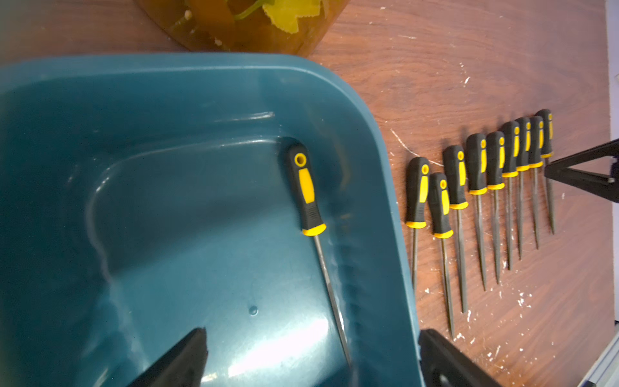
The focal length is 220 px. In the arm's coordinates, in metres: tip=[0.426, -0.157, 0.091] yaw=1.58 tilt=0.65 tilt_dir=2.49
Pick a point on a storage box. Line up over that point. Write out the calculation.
Storage box: pixel (187, 72)
Where the gripper would land: (270, 286)
Offset right in the image ≈ -0.048 m
Offset up in the image ≈ 0.096 m
Image right, in the arm's axes = (cos(yaw), sin(yaw)) = (cos(1.58), sin(1.58)) = (-0.009, 1.000)
Image up, in the arm's axes = (-sin(yaw), cos(yaw)) = (-1.000, -0.009)
Move = offset right × image right + offset up × image up = -0.048 × (-0.009, 1.000) + 0.096 × (-1.000, -0.009) = (-0.096, -0.049) m
Target = tip + move = (0.426, -0.157) + (-0.096, -0.049) = (0.330, -0.206) m
Length of the move = √((-0.096)² + (-0.049)²) = 0.108 m
Already lined up (within 0.02 m)? 0.108 ≥ 0.02, so no
